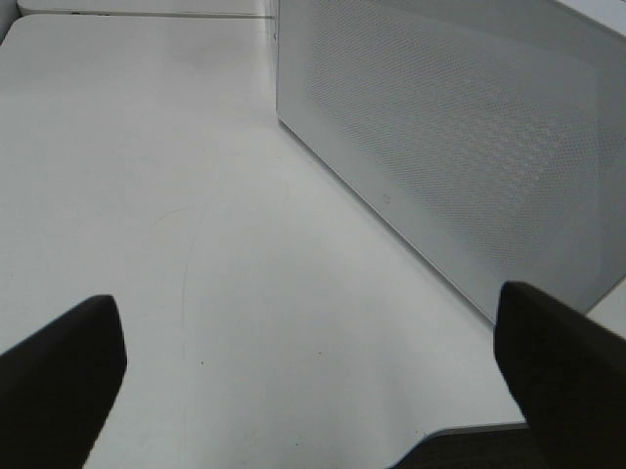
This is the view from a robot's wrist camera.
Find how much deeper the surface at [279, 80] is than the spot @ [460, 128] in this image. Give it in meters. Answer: ~0.187 m
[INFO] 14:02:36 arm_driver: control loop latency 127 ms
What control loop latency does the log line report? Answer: 127 ms
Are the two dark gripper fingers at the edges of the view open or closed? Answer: Open, spread apart
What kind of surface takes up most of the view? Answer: A smooth, pale, flat surface
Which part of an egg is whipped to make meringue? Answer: The egg white
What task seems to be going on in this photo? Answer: No clear task is visible, as the gripper isn't holding anything.
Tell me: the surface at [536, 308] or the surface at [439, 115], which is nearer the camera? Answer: The surface at [536, 308]
